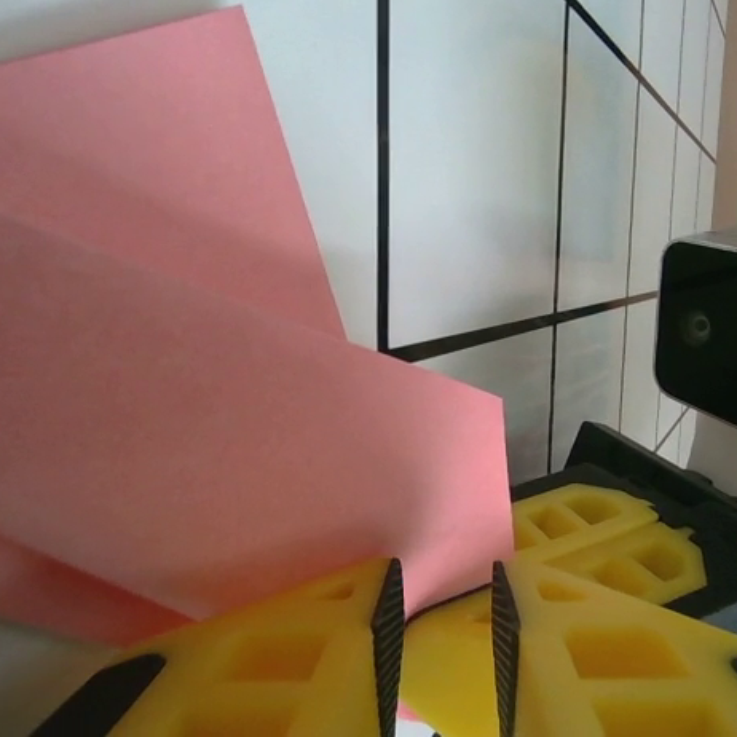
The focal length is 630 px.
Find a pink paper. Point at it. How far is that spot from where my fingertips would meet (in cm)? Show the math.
Where the fingertips would meet: at (448, 587), depth ≈ 9.4 cm
Pink paper: at (206, 453), depth ≈ 7.4 cm
Forward = object depth - fingertip depth = 7.4 - 9.4 = -2.0 cm
Right of the fingertips ≈ -2.9 cm
Down from the fingertips ≈ -2.3 cm
Distance = √(forward² + right² + down²) = √((-2.0)² + (-2.9)² + (-2.3)²) = 4.2 cm
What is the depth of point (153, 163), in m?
0.08
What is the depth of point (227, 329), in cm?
7.2
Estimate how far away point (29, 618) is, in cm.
6.9
